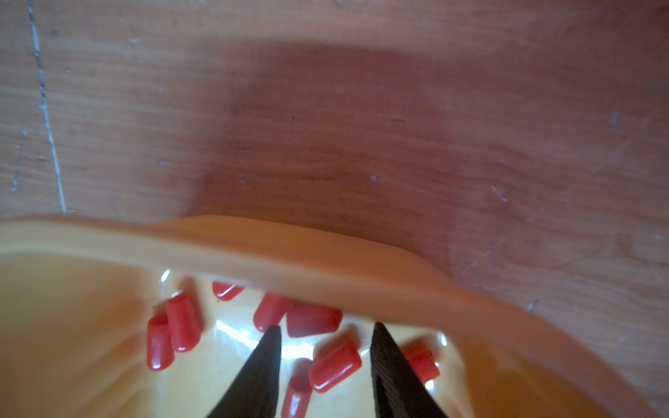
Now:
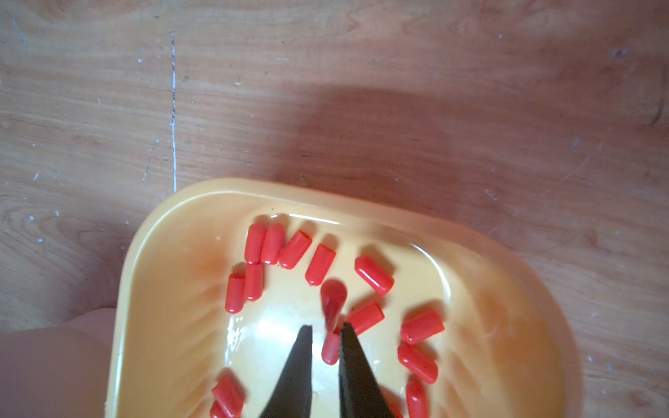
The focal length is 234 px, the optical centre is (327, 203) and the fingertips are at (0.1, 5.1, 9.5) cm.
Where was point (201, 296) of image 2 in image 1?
[109, 355]
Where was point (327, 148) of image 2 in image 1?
[274, 136]
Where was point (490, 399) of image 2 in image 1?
out of view
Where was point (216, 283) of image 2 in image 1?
[131, 333]
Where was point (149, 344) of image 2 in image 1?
out of view
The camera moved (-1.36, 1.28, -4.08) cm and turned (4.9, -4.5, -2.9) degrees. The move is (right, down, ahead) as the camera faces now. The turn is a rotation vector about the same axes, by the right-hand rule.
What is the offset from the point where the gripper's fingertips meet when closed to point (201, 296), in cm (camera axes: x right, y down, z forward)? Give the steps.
Match in image 1: (109, 355)
Lens distortion: small
With the camera's turn undone = (109, 355) rotated by (-4.9, 4.5, 2.9) degrees = (122, 362)
Shift in x = 122 − 201 = -79 px
Pixels from centre = 122 − 327 = -205 px
Depth = (focal length × move right − pixels from centre × move ahead) ÷ shift = (234 × (-1.36) − (-205) × (-4.08)) ÷ (-79) = (-318.24 − 836.4) ÷ (-79) = -1154.64 ÷ (-79) = 14.6 cm
Right of the camera ≈ -7.9 cm
Down from the camera ≈ 5.4 cm
Offset = (right, down, depth) − fingertips = (-7.9, 5.4, 14.6) − (0.1, 5.1, 9.5) = (-8.0, 0.3, 5.1) cm
Between the fingers? no
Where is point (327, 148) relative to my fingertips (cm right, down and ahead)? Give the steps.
Match in image 1: (274, 136)
Lens distortion: small
With the camera's turn undone = (274, 136) rotated by (-4.9, 4.5, 2.9) degrees = (297, 156)
Shift in x = 297 − 327 = -30 px
Pixels from centre = 297 − 327 = -30 px
Depth = (focal length × move right − pixels from centre × move ahead) ÷ shift = (234 × (-1.36) − (-30) × (-4.08)) ÷ (-30) = (-318.24 − 122.4) ÷ (-30) = -440.64 ÷ (-30) = 14.7 cm
Right of the camera ≈ 0.0 cm
Down from the camera ≈ -3.3 cm
Offset = (right, down, depth) − fingertips = (0.0, -3.3, 14.7) − (0.1, 5.1, 9.5) = (-0.1, -8.4, 5.2) cm
Between the fingers? no
